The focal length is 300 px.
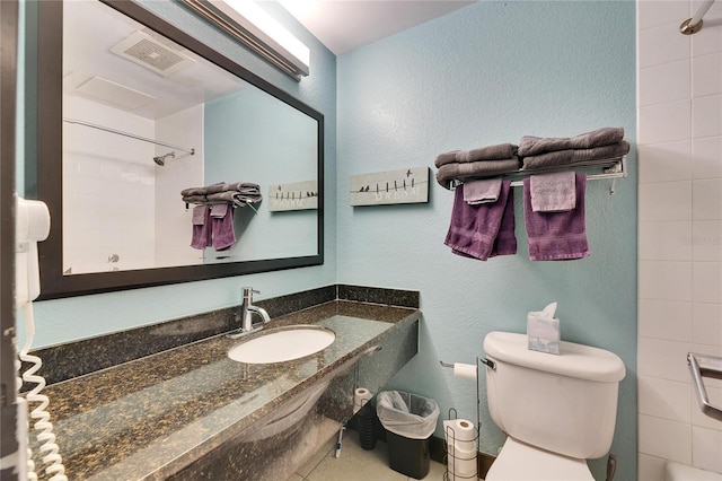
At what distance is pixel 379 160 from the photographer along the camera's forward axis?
1.68 metres

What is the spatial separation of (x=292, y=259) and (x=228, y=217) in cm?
41

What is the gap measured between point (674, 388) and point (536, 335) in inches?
20.0

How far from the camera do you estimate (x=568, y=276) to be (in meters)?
1.25

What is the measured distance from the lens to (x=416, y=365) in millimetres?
1570

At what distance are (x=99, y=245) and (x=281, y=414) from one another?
69 cm

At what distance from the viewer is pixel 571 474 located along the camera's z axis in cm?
98

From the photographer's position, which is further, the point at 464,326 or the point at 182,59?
the point at 464,326

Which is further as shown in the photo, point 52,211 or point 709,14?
point 709,14

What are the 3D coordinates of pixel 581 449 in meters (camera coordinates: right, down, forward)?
(0.77, 0.73, 1.04)

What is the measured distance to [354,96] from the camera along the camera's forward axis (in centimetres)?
177

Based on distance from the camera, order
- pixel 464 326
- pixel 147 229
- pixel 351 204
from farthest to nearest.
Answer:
pixel 351 204 > pixel 464 326 > pixel 147 229

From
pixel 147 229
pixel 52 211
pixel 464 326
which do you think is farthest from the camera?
pixel 464 326

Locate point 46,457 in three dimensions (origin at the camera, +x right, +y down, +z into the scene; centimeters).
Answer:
(-46, 32, 44)

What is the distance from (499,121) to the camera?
139 centimetres

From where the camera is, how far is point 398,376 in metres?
1.61

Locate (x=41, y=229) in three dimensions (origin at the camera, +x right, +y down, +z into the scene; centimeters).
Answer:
(-39, -1, 36)

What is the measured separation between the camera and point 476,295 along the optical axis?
142cm

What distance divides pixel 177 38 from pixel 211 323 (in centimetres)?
100

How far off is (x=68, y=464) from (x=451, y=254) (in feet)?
4.59

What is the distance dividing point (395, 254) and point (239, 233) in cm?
80

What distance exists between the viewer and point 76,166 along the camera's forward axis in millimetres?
797
